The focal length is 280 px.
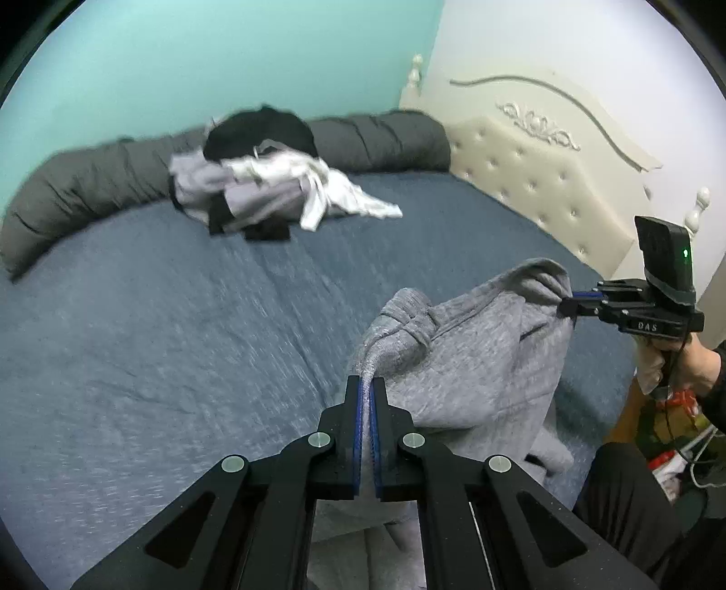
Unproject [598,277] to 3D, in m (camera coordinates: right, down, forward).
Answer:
(0.829, -0.108, 0.725)

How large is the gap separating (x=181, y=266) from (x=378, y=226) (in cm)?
48.3

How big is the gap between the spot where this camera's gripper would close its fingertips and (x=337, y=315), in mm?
339

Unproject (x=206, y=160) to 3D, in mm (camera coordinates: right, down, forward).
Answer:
(-394, -370, 550)

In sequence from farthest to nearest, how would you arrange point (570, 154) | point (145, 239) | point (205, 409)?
1. point (570, 154)
2. point (145, 239)
3. point (205, 409)

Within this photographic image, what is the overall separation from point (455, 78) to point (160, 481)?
155.7cm

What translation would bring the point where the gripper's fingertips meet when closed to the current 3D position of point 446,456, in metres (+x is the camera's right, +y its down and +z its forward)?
(0.023, 0.006, -0.064)

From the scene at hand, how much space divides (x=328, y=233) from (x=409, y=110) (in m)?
0.85

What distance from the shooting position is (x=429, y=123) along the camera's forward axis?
38.77 inches

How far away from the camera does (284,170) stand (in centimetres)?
56.1

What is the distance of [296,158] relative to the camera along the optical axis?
58.3 centimetres

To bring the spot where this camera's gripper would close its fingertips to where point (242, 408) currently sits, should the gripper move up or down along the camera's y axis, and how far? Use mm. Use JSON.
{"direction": "down", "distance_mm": 94}

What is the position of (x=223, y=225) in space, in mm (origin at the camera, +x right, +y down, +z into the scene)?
(-315, -186, 553)

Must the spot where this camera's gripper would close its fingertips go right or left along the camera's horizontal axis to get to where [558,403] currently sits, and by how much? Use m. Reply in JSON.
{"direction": "right", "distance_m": 0.355}

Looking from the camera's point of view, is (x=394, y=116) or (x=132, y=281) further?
(x=394, y=116)

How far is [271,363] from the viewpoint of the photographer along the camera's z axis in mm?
376

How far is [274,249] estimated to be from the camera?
56.1cm

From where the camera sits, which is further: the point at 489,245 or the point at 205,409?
the point at 489,245

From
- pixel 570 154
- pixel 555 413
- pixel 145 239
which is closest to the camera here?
pixel 555 413

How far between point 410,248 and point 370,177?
0.46m

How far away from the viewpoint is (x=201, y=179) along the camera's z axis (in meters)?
0.52

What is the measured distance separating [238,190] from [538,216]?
1018 mm

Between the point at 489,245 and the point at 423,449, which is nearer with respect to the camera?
the point at 423,449

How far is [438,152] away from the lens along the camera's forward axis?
40.48 inches

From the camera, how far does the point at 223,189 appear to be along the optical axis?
0.54 m

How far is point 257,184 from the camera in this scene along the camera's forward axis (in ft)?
1.79

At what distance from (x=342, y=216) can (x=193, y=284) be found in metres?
0.42
